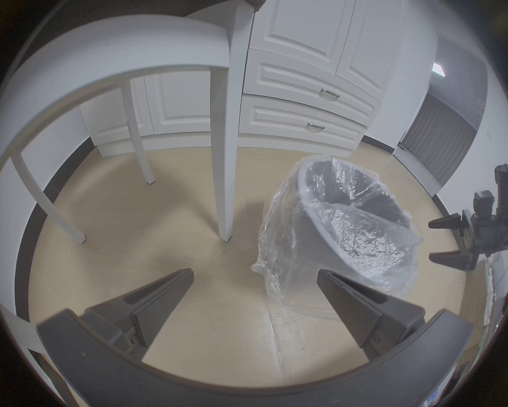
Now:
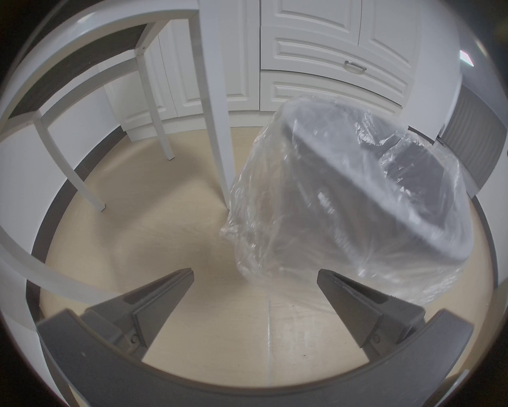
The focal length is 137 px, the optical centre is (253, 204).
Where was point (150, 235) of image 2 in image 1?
[147, 269]
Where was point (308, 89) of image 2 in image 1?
[285, 114]
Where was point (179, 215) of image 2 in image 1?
[174, 247]
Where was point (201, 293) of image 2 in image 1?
[212, 317]
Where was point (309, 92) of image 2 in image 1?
[286, 117]
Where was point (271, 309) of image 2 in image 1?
[271, 319]
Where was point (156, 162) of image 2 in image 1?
[135, 186]
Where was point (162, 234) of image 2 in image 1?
[160, 268]
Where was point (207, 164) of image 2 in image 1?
[191, 190]
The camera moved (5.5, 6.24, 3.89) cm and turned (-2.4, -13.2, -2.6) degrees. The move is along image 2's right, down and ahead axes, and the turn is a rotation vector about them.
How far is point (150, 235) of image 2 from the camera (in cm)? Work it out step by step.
In image 1: (147, 269)
Lens distortion: too large to triangulate
Depth ≈ 28.6 cm
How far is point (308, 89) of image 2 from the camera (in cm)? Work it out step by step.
In image 1: (285, 114)
Lens distortion: too large to triangulate
Depth ≈ 45.8 cm
